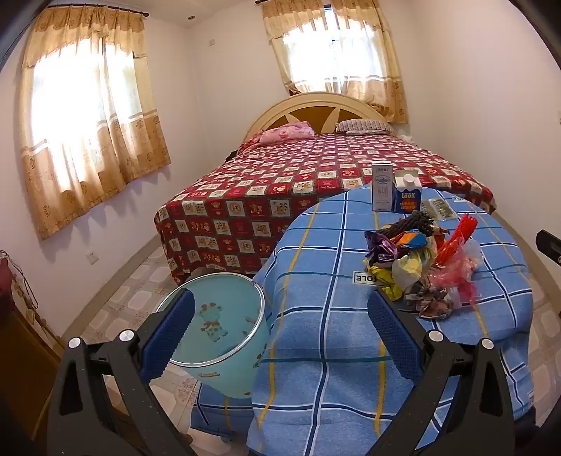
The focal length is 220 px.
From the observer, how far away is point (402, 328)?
7.3cm

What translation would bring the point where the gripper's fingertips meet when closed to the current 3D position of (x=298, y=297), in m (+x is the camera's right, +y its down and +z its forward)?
(0.027, 0.068, 0.190)

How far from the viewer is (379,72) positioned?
191.8 cm

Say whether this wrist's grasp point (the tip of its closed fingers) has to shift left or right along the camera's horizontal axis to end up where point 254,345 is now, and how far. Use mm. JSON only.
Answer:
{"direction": "left", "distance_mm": 40}

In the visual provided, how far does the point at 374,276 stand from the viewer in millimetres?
335

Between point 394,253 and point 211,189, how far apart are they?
94.1cm

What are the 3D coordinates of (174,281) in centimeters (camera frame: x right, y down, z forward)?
(-76.0, 36.3, 138.7)

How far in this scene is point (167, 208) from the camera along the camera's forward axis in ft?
3.320

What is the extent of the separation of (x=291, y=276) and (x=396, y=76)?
2835mm

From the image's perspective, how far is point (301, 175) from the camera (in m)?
0.942

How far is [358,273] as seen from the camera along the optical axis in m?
0.350

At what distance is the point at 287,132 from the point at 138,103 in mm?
1591

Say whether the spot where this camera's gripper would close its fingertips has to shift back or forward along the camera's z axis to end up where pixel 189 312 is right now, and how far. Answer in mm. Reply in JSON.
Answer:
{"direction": "back", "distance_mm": 30}

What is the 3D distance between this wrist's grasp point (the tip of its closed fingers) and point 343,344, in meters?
0.172

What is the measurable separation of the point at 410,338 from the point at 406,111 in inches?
116.24

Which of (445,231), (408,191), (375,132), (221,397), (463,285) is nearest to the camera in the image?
(463,285)

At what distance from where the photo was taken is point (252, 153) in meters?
1.918

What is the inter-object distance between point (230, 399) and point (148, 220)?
1915 millimetres

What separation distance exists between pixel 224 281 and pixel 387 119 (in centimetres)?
270.2

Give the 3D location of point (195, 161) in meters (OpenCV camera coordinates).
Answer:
(-1.098, -0.892, 2.526)

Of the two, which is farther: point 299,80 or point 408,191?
point 299,80

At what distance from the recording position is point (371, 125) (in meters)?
2.028

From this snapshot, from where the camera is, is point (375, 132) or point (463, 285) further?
point (375, 132)

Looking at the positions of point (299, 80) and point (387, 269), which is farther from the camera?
point (299, 80)

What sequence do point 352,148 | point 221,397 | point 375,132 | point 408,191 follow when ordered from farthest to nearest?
point 375,132, point 352,148, point 408,191, point 221,397

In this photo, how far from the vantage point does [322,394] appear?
21.0 cm

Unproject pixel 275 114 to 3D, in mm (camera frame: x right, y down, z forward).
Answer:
(-71, -1463, 2451)
